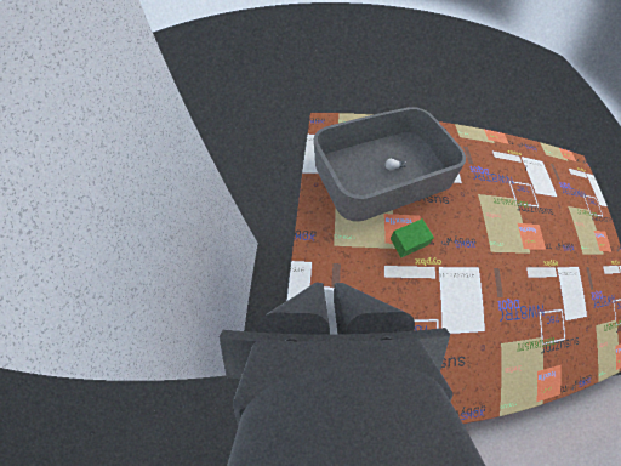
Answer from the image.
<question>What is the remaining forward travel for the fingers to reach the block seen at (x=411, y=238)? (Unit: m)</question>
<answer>0.262 m.</answer>
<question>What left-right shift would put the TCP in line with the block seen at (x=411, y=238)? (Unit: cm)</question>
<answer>Right: 15.2 cm.</answer>
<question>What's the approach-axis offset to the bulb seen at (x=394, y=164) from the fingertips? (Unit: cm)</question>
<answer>36.9 cm.</answer>
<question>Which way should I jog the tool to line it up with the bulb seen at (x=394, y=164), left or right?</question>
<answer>Right.</answer>
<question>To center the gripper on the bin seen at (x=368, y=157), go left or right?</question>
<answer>Right.</answer>
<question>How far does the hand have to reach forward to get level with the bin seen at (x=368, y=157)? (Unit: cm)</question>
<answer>41.1 cm.</answer>
